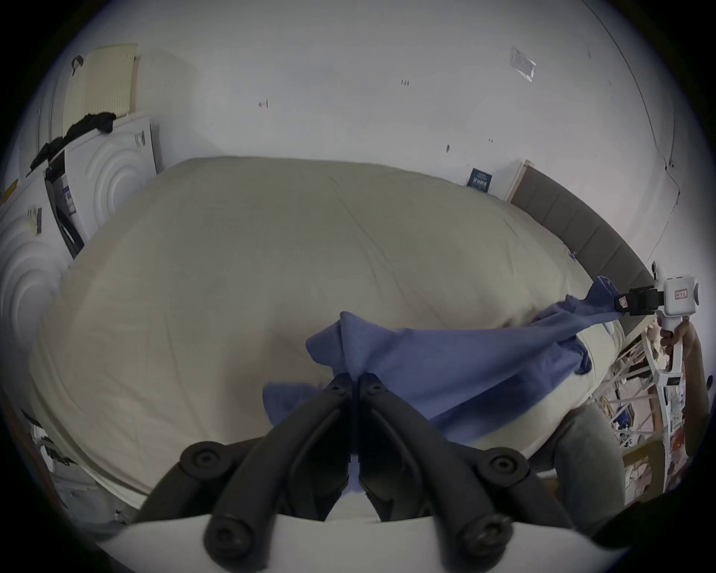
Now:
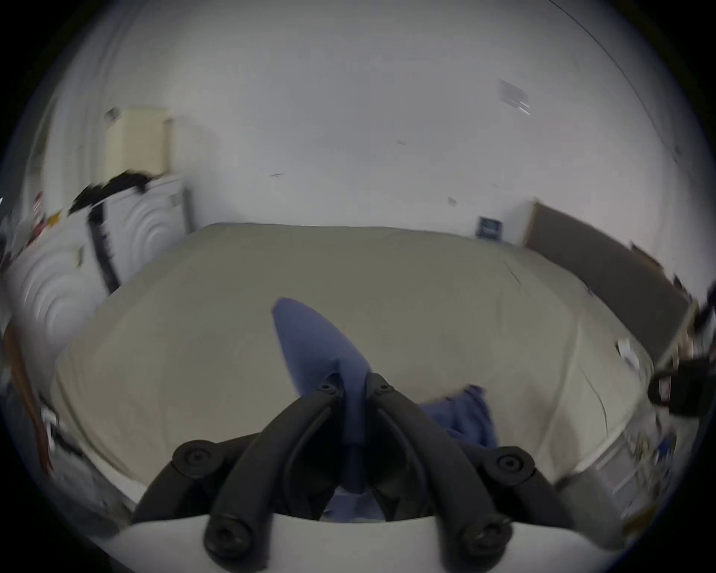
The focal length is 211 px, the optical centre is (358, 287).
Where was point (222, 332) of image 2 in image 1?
[236, 274]
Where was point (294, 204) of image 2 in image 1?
[281, 136]
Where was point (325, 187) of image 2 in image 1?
[319, 119]
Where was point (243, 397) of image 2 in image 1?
[294, 353]
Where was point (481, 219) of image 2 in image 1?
[474, 171]
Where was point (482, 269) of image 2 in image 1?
[482, 217]
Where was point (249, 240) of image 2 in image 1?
[235, 172]
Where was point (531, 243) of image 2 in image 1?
[515, 200]
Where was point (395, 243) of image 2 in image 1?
[397, 181]
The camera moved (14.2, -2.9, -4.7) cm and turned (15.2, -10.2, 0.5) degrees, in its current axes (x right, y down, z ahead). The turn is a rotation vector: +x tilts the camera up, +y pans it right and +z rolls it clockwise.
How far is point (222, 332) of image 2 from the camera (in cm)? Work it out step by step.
Same point in image 1: (236, 274)
Lens distortion: too large to triangulate
Depth ≈ 37.2 cm
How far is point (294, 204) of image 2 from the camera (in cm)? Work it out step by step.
Same point in image 1: (281, 136)
Lens distortion: too large to triangulate
Depth ≈ 108.0 cm
